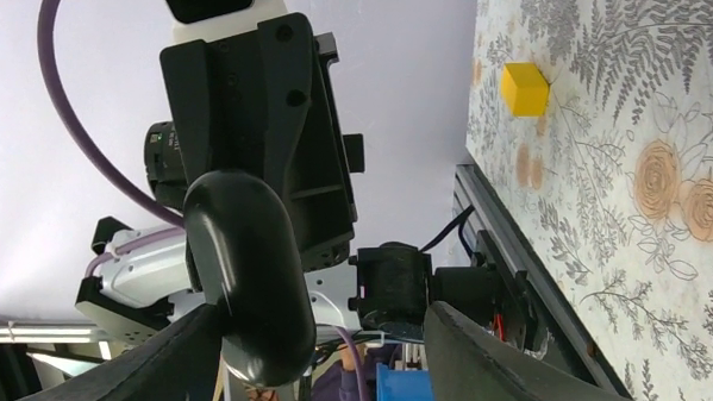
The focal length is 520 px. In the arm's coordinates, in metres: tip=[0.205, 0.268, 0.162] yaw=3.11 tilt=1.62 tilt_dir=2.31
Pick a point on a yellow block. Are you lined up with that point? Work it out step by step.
Yellow block: pixel (525, 85)
Where the gripper would land if it went straight down: right of the image
Offset right in the image ≈ 0.276 m, after correcting for the viewing angle (in raw pixels, the point is left of the landing spot)
Offset up in the image ≈ -0.123 m
Image right, in the arm's axes = (cos(yaw), sin(yaw)) = (cos(3.11), sin(3.11)) = (-1.000, 0.032)
Image up, in the arm's axes = (-sin(yaw), cos(yaw)) = (-0.032, -1.000)
Move = offset right × image right + offset up × image up = 0.276 × (-1.000, 0.032) + (-0.123) × (-0.032, -1.000) = (-0.272, 0.132) m
New position = tip + move = (0.205, 0.268) + (-0.272, 0.132) = (-0.067, 0.400) m
Length of the move = √((-0.272)² + 0.132²) = 0.302 m
Lined up (within 0.02 m)? 0.302 ≥ 0.02, so no
